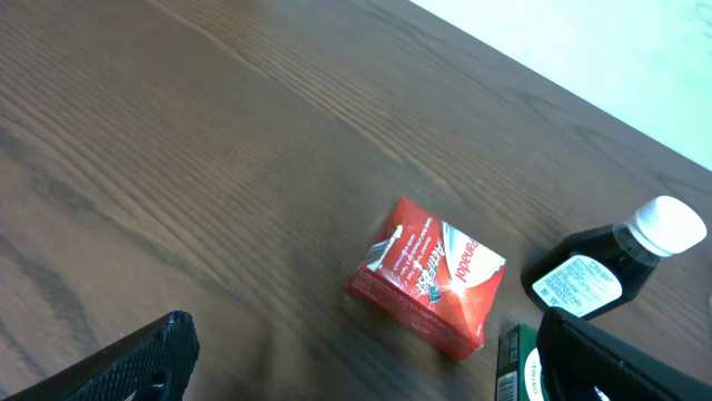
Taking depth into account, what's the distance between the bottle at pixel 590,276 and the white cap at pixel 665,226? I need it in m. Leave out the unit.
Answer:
0.054
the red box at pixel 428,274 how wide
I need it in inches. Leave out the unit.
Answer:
3.2
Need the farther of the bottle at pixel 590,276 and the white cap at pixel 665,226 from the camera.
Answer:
bottle
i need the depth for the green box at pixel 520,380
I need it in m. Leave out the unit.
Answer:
0.204
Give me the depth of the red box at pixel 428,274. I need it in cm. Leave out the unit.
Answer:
21.9
